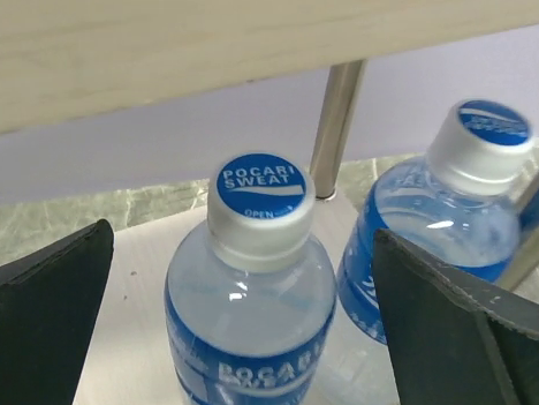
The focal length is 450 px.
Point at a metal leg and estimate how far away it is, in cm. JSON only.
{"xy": [343, 84], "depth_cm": 31.5}
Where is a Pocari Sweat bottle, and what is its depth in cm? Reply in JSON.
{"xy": [251, 298], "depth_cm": 13.8}
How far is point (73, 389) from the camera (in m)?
0.121
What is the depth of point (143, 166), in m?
0.468
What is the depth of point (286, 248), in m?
0.124
